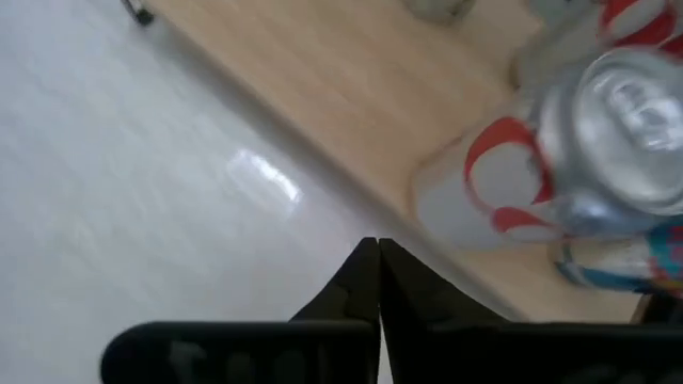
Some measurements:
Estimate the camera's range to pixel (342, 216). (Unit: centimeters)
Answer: 25.6 centimeters from the camera.
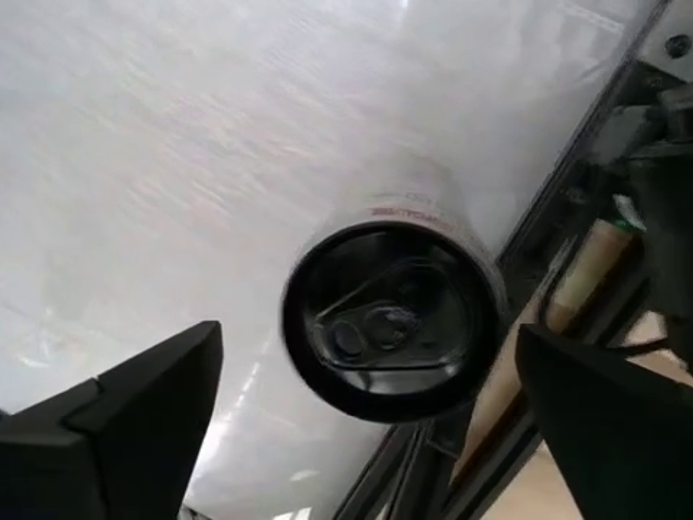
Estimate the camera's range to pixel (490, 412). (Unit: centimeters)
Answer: 26.4 centimeters from the camera.
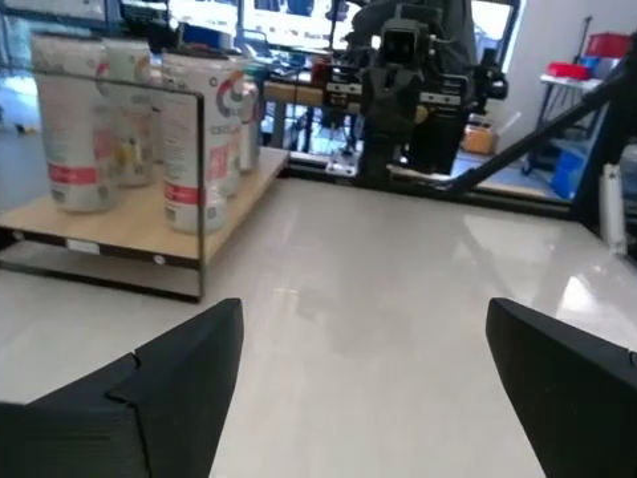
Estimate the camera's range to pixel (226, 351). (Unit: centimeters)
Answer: 9.3 centimeters from the camera.
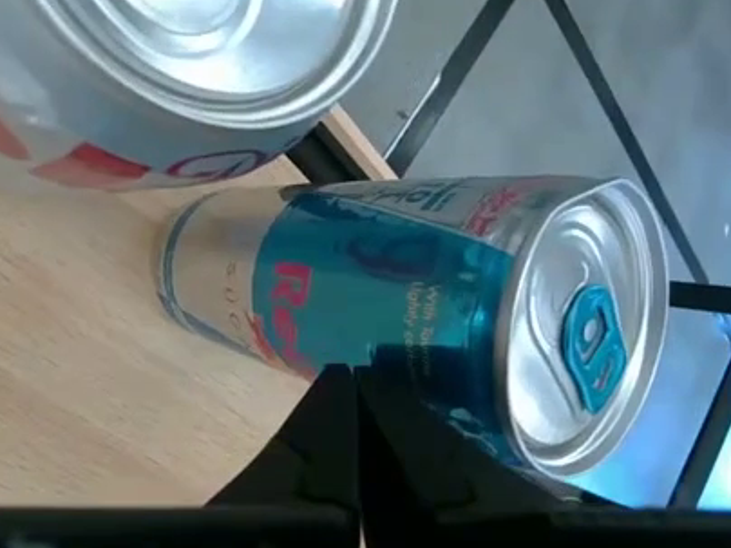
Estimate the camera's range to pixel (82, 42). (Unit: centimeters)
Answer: 6.1 centimeters from the camera.
